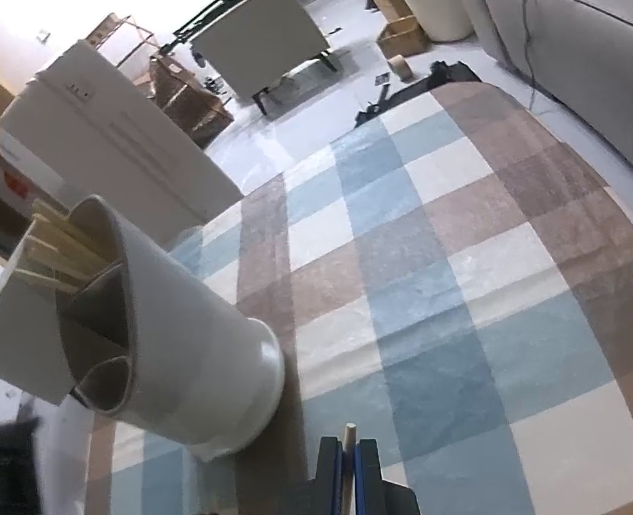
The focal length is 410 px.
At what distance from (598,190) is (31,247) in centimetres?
40.3

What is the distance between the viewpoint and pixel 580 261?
0.21m

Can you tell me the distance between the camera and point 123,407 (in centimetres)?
20.5

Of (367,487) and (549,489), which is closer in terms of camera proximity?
(367,487)

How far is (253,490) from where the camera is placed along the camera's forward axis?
0.804 feet

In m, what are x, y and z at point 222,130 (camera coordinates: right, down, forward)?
(-0.468, -0.645, 1.943)

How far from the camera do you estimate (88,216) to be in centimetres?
23.7

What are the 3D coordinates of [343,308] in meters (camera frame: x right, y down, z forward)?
(0.020, 0.038, 0.300)

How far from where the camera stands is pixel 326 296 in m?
0.32

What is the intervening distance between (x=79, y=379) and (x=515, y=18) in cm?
92.9

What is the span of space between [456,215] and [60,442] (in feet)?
5.11

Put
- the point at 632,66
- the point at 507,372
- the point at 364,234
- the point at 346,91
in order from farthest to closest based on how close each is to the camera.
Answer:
1. the point at 346,91
2. the point at 632,66
3. the point at 364,234
4. the point at 507,372

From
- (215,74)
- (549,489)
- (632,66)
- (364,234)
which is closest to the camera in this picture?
(549,489)

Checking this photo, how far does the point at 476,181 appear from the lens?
30.5 centimetres

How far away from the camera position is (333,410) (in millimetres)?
251

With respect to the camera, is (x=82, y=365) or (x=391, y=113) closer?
(x=82, y=365)

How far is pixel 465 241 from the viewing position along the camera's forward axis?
0.902 ft

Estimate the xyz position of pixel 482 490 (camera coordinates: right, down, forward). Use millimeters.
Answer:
(84, 115, 170)

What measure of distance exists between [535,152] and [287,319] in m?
0.24

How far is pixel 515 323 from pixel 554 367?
0.120ft

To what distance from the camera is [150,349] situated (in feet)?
0.67

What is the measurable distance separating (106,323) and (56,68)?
837mm

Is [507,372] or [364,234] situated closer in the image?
[507,372]
